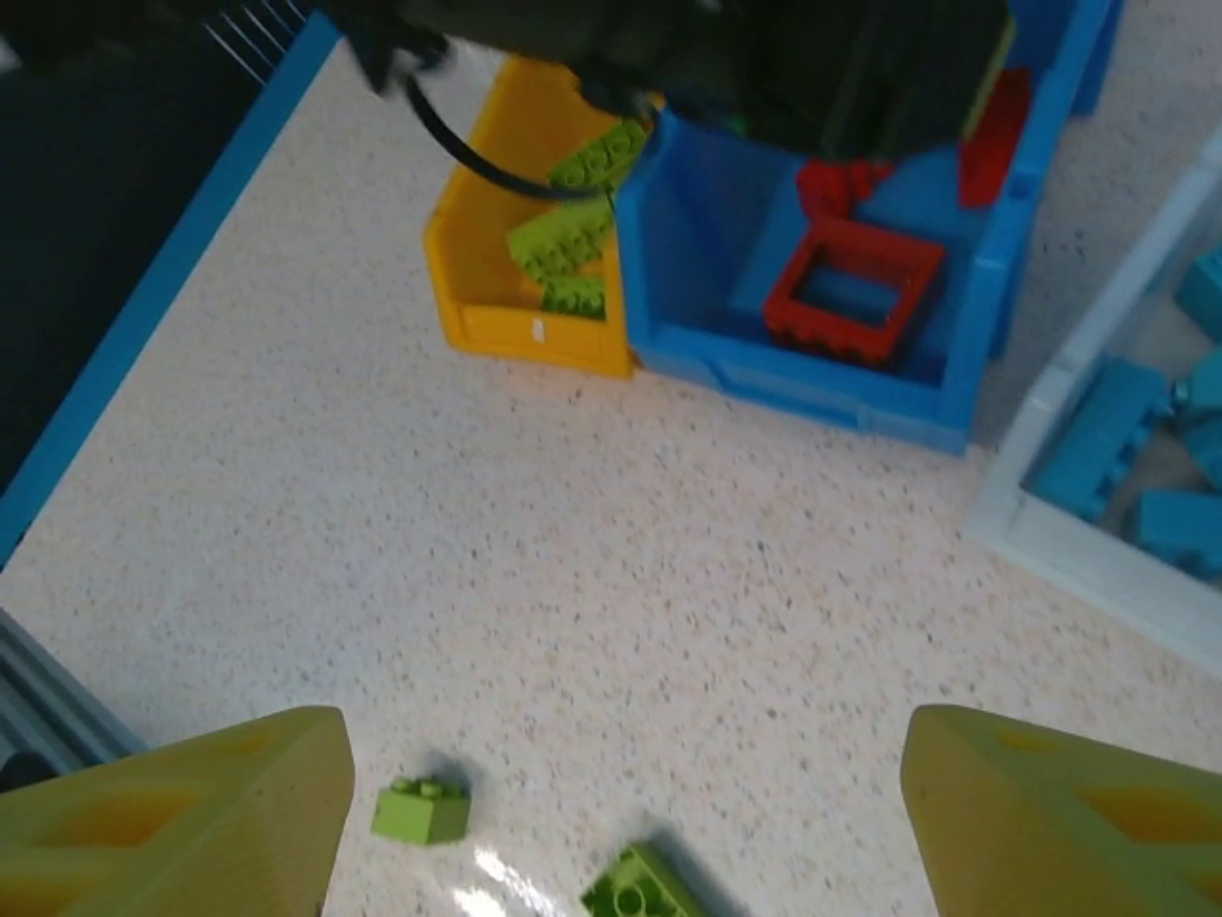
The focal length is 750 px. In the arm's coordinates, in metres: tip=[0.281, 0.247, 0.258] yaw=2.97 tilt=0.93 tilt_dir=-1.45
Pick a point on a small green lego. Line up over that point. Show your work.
Small green lego: at (422, 812)
Going straight down, the gripper lands at: (839, 777)
Error right in the image ≈ -0.178 m
Error up in the image ≈ -0.013 m
Image right, in the arm's axes = (cos(yaw), sin(yaw)) = (cos(2.97), sin(2.97)) = (-0.985, 0.171)
Image up, in the arm's axes = (-sin(yaw), cos(yaw)) = (-0.171, -0.985)
Move = error right × image right + error up × image up = -0.178 × (-0.985, 0.171) + (-0.013) × (-0.171, -0.985) = (0.178, -0.018) m
Goal = tip + move = (0.281, 0.247) + (0.178, -0.018) = (0.459, 0.229) m
Distance to move = √(0.178² + (-0.018)²) = 0.179 m
Lined up before the move (within 0.02 m)? 0.179 ≥ 0.02, so no
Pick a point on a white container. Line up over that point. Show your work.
White container: at (1070, 554)
Going straight down, the gripper lands at: (839, 777)
Error right in the image ≈ 0.093 m
Error up in the image ≈ 0.071 m
Image right, in the arm's axes = (cos(yaw), sin(yaw)) = (cos(2.97), sin(2.97)) = (-0.985, 0.171)
Image up, in the arm's axes = (-sin(yaw), cos(yaw)) = (-0.171, -0.985)
Move = error right × image right + error up × image up = 0.093 × (-0.985, 0.171) + 0.071 × (-0.171, -0.985) = (-0.104, -0.054) m
Goal = tip + move = (0.281, 0.247) + (-0.104, -0.054) = (0.177, 0.193) m
Distance to move = √((-0.104)² + (-0.054)²) = 0.117 m
Lined up before the move (within 0.02 m)? 0.117 ≥ 0.02, so no
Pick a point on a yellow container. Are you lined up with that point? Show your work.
Yellow container: at (499, 316)
Going straight down, the gripper lands at: (839, 777)
Error right in the image ≈ -0.144 m
Error up in the image ≈ 0.230 m
Image right, in the arm's axes = (cos(yaw), sin(yaw)) = (cos(2.97), sin(2.97)) = (-0.985, 0.171)
Image up, in the arm's axes = (-sin(yaw), cos(yaw)) = (-0.171, -0.985)
Move = error right × image right + error up × image up = -0.144 × (-0.985, 0.171) + 0.230 × (-0.171, -0.985) = (0.103, -0.251) m
Goal = tip + move = (0.281, 0.247) + (0.103, -0.251) = (0.384, -0.004) m
Distance to move = √(0.103² + (-0.251)²) = 0.271 m
Lined up (within 0.02 m)? 0.271 ≥ 0.02, so no
